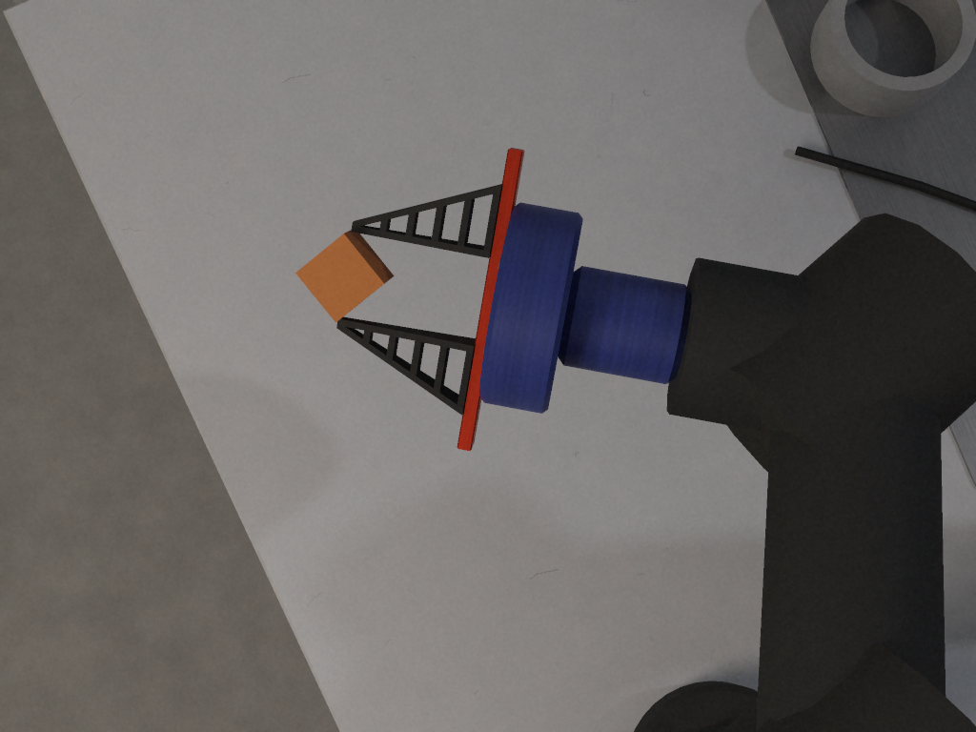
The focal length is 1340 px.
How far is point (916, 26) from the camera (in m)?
0.91
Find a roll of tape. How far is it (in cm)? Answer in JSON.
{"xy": [880, 87], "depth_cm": 85.1}
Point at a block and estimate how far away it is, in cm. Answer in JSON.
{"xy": [344, 274], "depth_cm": 54.0}
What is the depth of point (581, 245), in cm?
87.7
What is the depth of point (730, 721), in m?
0.79
